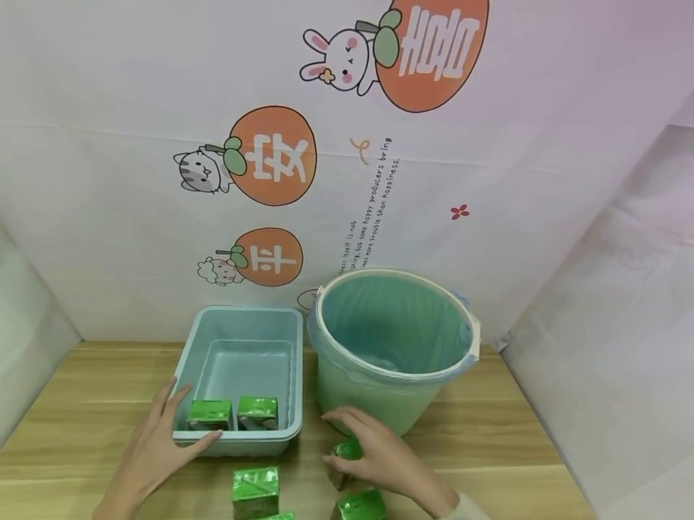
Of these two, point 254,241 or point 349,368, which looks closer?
point 349,368

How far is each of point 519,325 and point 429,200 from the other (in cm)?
49.7

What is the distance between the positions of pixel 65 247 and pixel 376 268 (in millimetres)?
562

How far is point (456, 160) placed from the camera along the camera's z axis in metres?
0.529

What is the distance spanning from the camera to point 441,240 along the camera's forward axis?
63.9 cm

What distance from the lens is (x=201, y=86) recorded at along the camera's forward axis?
41.1cm

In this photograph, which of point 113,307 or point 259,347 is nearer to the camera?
point 113,307

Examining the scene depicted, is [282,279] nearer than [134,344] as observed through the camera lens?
Yes

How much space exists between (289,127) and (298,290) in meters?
0.363

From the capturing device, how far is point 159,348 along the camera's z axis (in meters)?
0.755

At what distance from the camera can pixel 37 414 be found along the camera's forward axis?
596 millimetres

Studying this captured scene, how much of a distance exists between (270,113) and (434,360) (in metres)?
0.565

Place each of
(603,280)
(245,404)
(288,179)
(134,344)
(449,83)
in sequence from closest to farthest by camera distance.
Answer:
1. (449,83)
2. (288,179)
3. (245,404)
4. (603,280)
5. (134,344)

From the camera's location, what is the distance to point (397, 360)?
2.550 feet

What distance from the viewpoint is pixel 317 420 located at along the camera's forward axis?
2.196 ft

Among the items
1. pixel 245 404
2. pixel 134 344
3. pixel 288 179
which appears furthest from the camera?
pixel 134 344

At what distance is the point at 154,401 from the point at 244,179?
399 millimetres

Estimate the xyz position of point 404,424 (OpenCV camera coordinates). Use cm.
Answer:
(10.6, 34.1, 65.0)

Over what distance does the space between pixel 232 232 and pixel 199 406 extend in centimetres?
32.5

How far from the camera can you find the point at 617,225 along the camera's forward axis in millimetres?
622

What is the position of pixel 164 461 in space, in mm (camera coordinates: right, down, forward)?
(-235, 291, 432)

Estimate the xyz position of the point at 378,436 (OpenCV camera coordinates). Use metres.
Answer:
(0.041, 0.254, 0.449)

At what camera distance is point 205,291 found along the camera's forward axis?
26.50 inches
